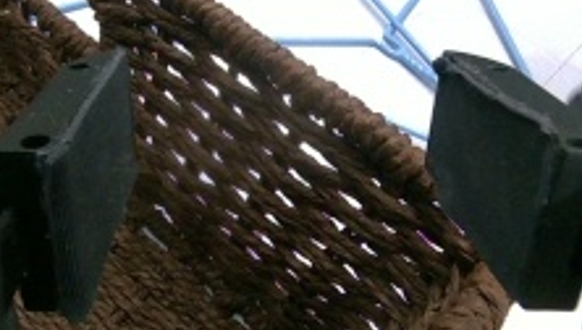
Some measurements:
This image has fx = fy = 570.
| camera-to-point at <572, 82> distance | 0.38 metres |
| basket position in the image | <239, 92> |
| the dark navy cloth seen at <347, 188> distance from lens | No dark navy cloth in view |
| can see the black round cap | False |
